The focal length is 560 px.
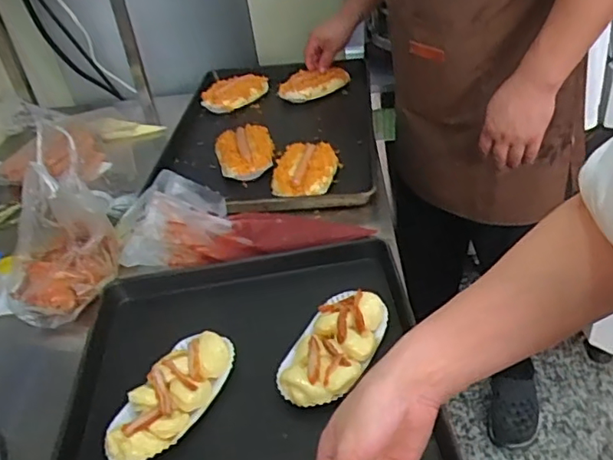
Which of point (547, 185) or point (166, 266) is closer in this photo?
point (166, 266)

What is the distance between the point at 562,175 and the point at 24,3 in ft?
5.003

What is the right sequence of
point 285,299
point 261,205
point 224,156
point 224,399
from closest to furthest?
point 224,399, point 285,299, point 261,205, point 224,156

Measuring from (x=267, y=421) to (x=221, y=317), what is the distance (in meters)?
0.250

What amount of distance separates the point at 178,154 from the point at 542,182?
2.455ft

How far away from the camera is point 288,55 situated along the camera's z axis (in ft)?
8.989

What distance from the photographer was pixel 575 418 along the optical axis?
1458 mm

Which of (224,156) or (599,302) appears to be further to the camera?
(224,156)

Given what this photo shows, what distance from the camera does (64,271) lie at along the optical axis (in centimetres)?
81.7

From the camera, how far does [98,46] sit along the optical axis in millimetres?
1801

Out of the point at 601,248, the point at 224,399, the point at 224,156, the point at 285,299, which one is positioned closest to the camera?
the point at 601,248

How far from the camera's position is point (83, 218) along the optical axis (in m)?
0.808

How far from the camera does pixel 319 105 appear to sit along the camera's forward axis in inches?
52.84

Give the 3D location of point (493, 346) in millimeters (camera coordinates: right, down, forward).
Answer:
(134, 83, 396)

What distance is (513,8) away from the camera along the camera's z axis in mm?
853

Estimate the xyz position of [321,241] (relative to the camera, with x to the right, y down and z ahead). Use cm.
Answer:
(2.3, 1.7, 85.6)

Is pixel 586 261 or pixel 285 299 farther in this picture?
pixel 285 299

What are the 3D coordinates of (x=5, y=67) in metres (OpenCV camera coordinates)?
(-0.806, -0.438, 1.581)

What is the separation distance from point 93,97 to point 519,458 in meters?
1.670

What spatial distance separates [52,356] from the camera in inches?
34.09

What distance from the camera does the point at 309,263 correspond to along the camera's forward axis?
824mm

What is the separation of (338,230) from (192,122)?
26.14 inches

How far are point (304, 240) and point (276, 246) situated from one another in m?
0.042
